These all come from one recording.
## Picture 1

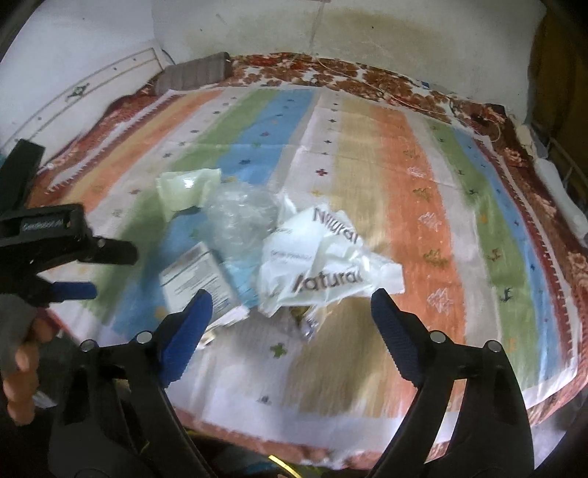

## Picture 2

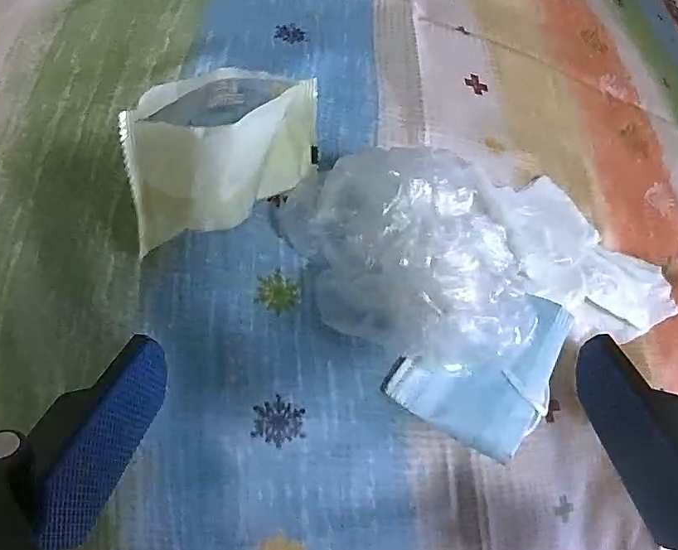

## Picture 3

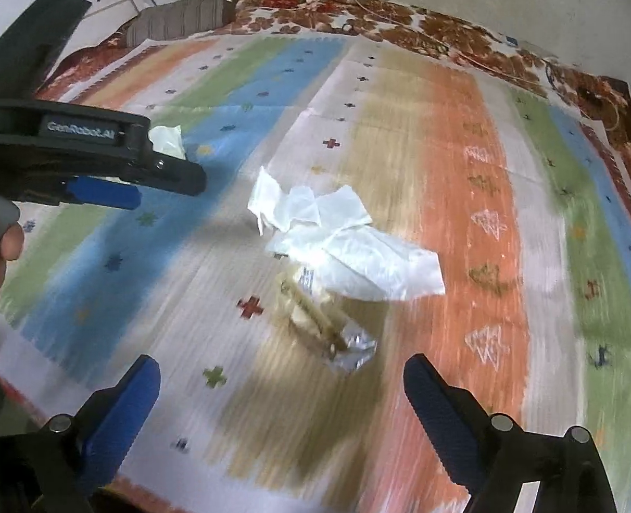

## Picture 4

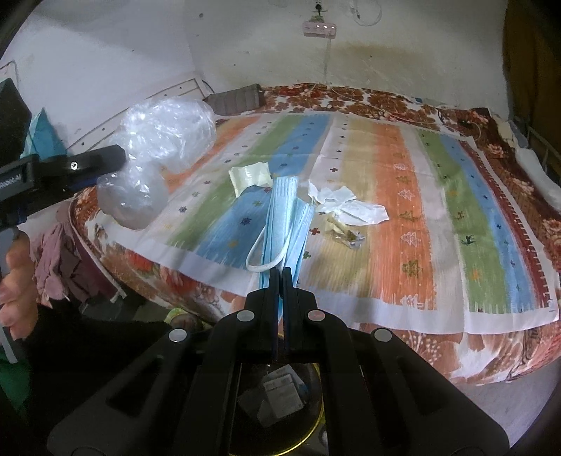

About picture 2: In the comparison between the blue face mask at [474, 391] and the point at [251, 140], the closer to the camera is the point at [251, 140].
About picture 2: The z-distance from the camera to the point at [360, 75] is 30.7 cm.
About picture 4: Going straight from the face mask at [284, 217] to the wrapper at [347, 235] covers 25.9 cm.
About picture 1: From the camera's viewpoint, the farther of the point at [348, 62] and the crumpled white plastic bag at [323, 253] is the point at [348, 62].
